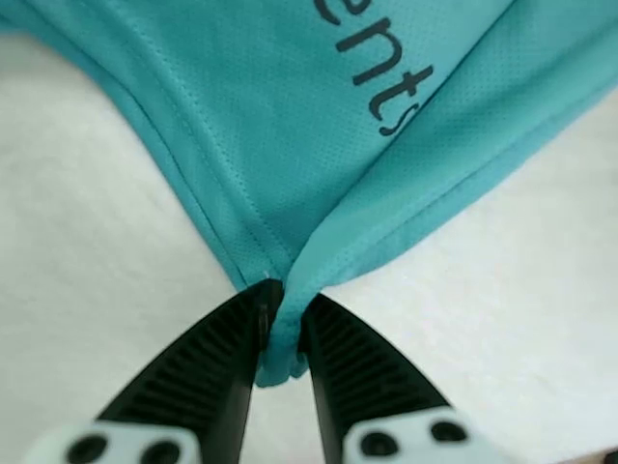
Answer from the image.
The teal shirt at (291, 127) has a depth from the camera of 13 cm.
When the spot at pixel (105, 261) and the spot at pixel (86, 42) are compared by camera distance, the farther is the spot at pixel (105, 261).
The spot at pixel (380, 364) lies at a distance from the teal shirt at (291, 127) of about 7 cm.
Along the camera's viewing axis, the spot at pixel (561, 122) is 12 cm out.
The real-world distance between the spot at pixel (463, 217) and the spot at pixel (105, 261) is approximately 12 cm.
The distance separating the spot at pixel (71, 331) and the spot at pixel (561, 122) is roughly 18 cm.
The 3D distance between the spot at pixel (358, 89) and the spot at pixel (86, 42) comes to 8 cm.
